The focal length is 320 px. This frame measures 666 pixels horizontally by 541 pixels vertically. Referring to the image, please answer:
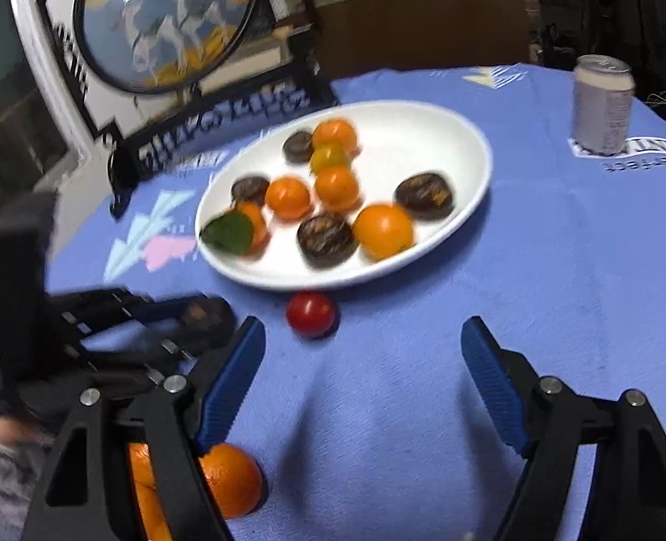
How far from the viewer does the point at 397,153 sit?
291mm

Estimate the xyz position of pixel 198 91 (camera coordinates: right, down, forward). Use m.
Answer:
(-0.202, -0.251, 0.382)

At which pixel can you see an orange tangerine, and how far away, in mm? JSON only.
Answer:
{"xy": [231, 478], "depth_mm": 122}

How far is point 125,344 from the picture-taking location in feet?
0.781

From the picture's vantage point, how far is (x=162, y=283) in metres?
0.277

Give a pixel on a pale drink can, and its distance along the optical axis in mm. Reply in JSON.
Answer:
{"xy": [603, 104], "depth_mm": 177}

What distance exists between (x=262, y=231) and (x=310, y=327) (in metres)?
0.096

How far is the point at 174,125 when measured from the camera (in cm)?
41.2

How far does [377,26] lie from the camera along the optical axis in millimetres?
834

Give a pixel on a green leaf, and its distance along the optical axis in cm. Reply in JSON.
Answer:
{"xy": [229, 233], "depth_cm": 21.7}

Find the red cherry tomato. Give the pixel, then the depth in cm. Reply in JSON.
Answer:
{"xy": [311, 313], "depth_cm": 17.9}

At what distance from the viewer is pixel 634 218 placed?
0.523ft

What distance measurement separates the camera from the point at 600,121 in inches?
7.53

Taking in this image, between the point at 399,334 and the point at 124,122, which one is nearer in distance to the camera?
the point at 399,334

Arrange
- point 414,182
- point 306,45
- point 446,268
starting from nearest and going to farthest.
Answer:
point 446,268, point 414,182, point 306,45

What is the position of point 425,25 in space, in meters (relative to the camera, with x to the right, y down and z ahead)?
(0.280, -0.774, 0.769)

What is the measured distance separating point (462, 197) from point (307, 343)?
0.145m

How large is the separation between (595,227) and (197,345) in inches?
10.92

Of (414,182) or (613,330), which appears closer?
(613,330)

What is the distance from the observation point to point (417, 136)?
29.1 cm

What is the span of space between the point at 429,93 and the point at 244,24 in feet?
0.913
